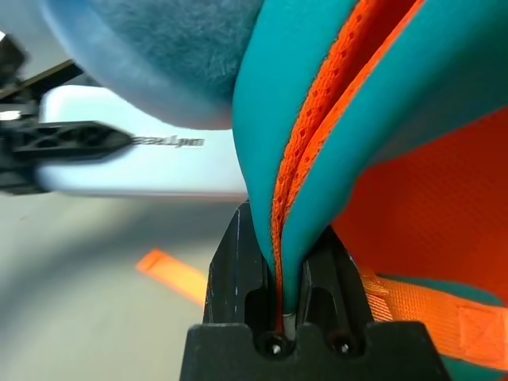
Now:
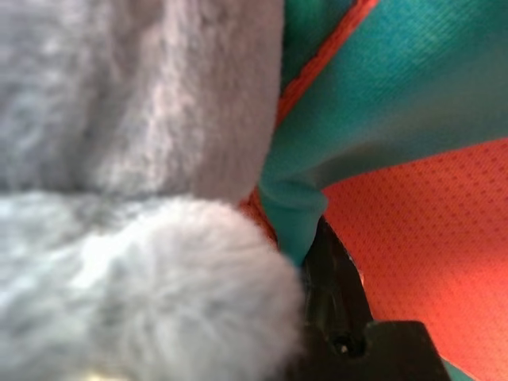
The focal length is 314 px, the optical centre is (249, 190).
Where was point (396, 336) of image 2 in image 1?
on the gripper
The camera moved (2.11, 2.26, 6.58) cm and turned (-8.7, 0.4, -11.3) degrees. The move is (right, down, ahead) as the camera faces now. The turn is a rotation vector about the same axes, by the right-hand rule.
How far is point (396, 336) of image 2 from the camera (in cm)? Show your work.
Match in image 1: it moves with the camera, so can't triangulate
Estimated depth ≈ 6.2 cm
